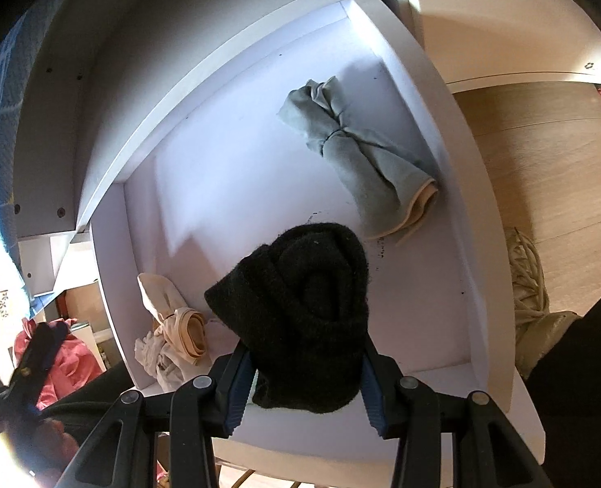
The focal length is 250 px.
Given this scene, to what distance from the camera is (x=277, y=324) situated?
0.308 feet

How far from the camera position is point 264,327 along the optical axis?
9.3cm

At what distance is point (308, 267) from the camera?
0.097 meters

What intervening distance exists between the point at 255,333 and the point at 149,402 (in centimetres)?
5.0

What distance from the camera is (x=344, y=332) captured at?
0.292 feet

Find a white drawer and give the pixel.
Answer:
[465,211]

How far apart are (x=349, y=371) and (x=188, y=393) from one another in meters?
0.061

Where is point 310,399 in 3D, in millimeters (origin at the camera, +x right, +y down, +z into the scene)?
(4, 66, 92)

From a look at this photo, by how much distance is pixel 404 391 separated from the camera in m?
0.064

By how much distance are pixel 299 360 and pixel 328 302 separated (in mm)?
26

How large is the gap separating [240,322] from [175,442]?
0.182 ft

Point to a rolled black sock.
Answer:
[306, 309]

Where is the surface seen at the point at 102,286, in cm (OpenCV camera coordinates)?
(-28.2, 5.5, 26.9)

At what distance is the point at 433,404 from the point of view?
0.056m

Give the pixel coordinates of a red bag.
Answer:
(63, 352)

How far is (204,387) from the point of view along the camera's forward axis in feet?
0.219

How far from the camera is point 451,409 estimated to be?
5.6 centimetres
